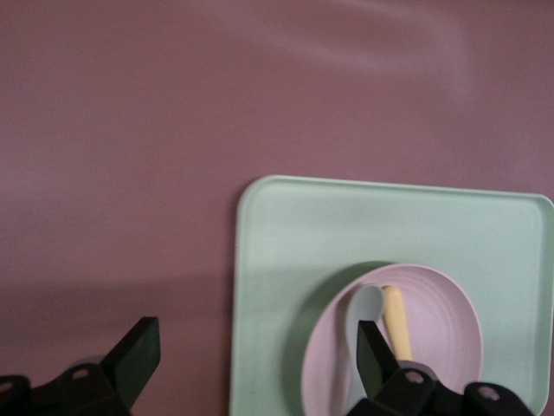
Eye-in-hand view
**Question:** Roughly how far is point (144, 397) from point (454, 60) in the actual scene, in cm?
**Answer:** Approx. 44.4 centimetres.

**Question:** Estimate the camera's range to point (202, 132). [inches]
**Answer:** Approx. 11.1 inches.

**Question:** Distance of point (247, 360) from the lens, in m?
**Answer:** Approx. 0.296 metres.

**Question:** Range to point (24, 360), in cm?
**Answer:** Approx. 25.0 centimetres.

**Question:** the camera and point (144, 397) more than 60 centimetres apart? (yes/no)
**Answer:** No.

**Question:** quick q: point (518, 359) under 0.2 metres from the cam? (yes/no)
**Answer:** No.

